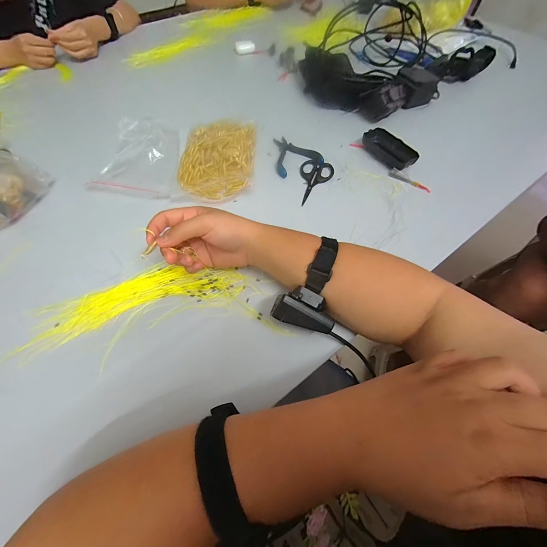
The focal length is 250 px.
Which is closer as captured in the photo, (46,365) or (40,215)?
(46,365)

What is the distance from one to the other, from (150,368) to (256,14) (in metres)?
1.060

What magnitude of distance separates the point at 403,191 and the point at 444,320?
0.280 metres

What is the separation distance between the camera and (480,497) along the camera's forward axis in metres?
0.133

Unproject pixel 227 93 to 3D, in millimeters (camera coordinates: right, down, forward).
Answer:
(-124, -489, 675)

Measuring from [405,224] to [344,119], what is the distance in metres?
0.332

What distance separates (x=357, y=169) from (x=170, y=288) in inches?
15.94

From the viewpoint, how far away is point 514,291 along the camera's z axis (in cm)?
53.3

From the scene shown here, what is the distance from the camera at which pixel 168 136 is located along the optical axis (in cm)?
50.6

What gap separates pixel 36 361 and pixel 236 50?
0.886m

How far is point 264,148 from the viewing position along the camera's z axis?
0.507m

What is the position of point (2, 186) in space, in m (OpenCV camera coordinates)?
(-0.425, -0.136, 0.390)

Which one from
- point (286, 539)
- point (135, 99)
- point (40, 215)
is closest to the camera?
point (286, 539)

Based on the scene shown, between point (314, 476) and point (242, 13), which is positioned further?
point (242, 13)

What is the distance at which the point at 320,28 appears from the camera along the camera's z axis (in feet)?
2.277

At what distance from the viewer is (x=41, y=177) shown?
17.05 inches

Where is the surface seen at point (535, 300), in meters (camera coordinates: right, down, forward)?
(0.541, 0.056, 0.514)

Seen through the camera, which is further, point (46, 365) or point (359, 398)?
point (46, 365)

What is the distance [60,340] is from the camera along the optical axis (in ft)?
1.026

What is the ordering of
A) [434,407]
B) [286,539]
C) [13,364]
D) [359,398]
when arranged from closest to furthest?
[434,407]
[359,398]
[286,539]
[13,364]

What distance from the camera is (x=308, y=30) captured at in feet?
2.337

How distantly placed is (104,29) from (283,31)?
536mm

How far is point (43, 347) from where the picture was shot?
0.310 metres
